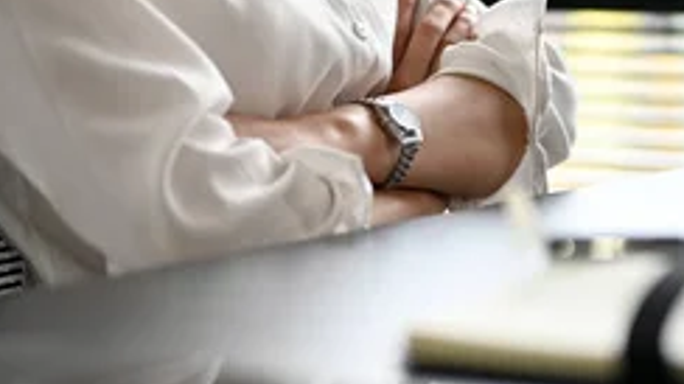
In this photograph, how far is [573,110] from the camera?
221 cm

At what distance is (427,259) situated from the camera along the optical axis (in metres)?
1.21

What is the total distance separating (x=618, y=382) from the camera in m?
0.85

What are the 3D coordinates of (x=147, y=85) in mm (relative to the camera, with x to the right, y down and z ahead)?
(-150, -82, 1649)

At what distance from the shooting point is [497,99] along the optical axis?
1.99m

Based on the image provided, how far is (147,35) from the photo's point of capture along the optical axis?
1.69 m

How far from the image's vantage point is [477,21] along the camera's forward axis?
2194 millimetres

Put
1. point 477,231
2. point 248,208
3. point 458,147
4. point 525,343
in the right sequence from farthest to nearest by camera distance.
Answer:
point 458,147 → point 248,208 → point 477,231 → point 525,343

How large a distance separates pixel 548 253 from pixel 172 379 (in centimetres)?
28

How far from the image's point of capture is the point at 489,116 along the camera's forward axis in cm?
198

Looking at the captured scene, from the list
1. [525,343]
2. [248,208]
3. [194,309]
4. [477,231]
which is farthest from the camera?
[248,208]

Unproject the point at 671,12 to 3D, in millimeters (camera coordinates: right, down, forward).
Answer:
(519, -283, 3336)

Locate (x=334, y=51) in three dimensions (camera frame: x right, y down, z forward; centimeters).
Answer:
(-1, -13, 195)

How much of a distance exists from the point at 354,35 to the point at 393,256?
32.3 inches

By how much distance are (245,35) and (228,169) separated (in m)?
0.25

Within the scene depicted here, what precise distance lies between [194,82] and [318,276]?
0.54 metres

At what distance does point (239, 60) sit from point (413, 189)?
19 centimetres

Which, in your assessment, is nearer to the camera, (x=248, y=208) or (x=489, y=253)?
(x=489, y=253)

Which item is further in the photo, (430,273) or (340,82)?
(340,82)

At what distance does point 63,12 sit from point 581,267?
0.79m

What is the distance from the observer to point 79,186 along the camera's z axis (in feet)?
5.46

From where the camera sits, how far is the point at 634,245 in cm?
106

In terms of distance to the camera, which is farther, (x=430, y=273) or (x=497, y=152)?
(x=497, y=152)
